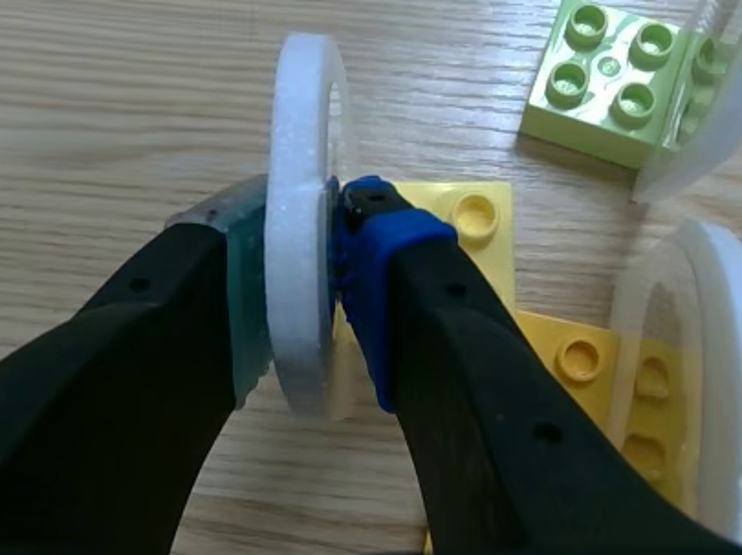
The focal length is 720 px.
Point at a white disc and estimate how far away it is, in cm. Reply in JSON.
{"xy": [299, 304], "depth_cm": 9.8}
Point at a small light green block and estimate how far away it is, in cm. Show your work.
Position in the image: (609, 66)
Opposite edges: (584, 151), (625, 13)
Span in the image = sqrt((625 - 584)**2 + (151 - 13)**2) = 144 px
True span ~ 3.6 cm
Distance from the camera = focal length * true span / span in the image = 720 * 3.6 / 144 = 18.0 cm
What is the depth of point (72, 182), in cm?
19.7
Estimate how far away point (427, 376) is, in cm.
8.7
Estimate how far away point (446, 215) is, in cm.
16.7
